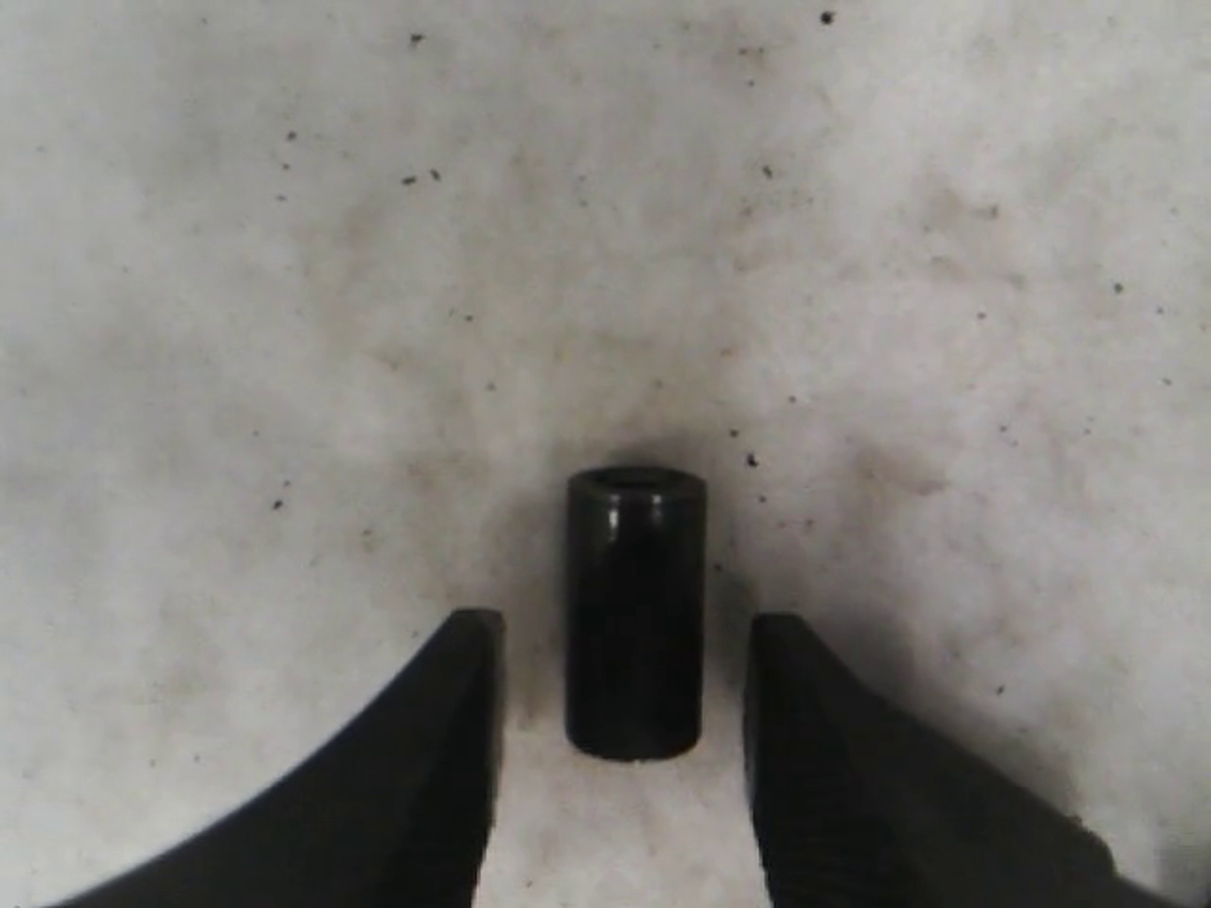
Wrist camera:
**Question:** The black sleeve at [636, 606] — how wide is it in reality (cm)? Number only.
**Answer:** 1.8

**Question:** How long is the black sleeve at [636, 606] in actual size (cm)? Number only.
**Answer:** 3.8

